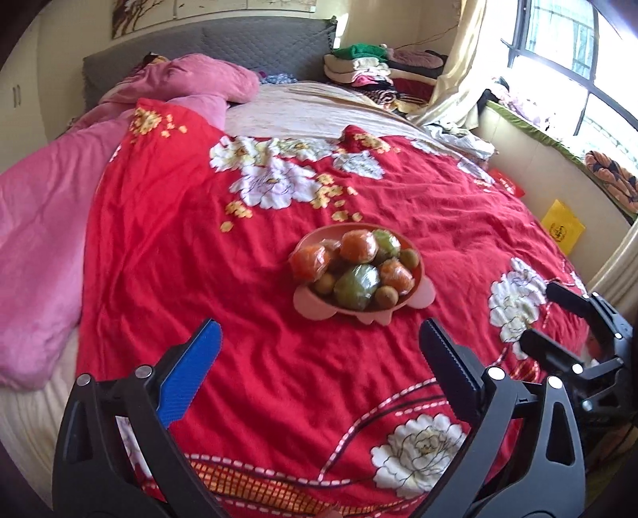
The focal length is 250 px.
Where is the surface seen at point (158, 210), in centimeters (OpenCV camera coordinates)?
(-23.6, -6.5, 30.2)

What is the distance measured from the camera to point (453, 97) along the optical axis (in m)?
1.231

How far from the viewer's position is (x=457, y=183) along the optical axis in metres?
0.467

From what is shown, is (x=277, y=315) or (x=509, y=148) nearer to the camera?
(x=277, y=315)

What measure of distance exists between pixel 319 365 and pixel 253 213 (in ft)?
0.739

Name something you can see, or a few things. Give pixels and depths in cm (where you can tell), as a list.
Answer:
- red flowered bedspread [279,379]: 19.7 cm
- yellow bag [562,229]
- window ledge [530,132]
- grey headboard [239,44]
- pink quilt [48,239]
- pink bowl [425,293]: 25.8 cm

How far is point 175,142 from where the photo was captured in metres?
0.334

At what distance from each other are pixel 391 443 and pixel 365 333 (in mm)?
115

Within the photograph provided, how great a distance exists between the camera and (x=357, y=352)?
0.726 feet

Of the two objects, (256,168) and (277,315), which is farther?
(256,168)

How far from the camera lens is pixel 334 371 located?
20.8 centimetres

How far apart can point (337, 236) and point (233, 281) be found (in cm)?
14.5

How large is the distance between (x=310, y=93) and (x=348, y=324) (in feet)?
4.180

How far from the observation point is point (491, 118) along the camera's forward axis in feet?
4.435

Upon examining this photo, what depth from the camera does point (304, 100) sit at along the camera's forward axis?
38.41 inches

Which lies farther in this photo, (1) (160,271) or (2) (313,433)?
(1) (160,271)

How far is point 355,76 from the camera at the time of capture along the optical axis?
1.350m

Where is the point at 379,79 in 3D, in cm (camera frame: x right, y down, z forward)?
(42.8, -122.2, 135.3)
